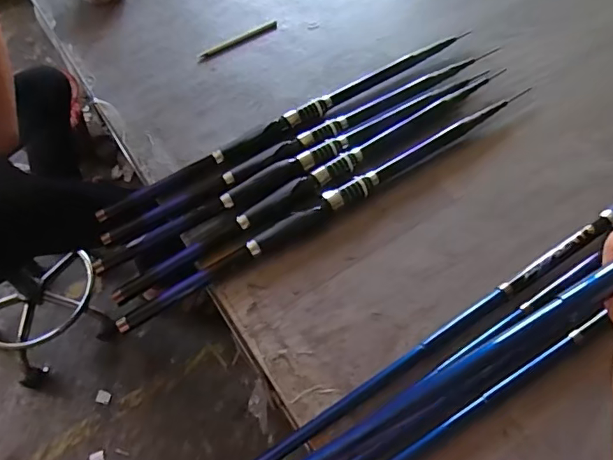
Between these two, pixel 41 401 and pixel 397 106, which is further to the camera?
pixel 41 401

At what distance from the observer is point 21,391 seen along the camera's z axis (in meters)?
1.288

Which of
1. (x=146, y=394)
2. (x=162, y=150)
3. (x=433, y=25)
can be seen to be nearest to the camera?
(x=162, y=150)

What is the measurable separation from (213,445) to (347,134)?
888 mm

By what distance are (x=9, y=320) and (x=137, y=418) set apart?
0.519m

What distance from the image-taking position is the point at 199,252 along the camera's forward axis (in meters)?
0.617

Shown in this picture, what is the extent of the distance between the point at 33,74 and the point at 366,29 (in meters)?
0.891

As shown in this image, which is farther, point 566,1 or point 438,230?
point 566,1

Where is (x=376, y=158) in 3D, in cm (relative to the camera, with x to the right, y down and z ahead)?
(9.2, -9.4, 65.8)

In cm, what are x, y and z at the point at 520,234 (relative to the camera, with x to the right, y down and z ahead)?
(26.0, 0.6, 60.7)

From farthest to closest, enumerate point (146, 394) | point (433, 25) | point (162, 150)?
point (146, 394)
point (433, 25)
point (162, 150)

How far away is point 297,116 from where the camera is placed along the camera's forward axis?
2.291 feet

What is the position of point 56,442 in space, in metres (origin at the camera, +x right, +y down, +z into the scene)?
(-0.615, 0.523, 1.233)

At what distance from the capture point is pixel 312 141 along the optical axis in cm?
67.1

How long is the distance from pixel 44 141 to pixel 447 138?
3.692ft

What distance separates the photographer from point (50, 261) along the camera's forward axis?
1445 millimetres

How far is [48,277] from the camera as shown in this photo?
1295mm

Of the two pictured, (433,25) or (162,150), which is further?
(433,25)

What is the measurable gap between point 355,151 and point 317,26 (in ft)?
0.970

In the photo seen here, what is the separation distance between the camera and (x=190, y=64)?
79.3cm

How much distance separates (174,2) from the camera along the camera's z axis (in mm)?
887

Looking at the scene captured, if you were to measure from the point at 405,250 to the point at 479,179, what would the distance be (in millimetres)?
145

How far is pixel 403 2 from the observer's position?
0.870 meters
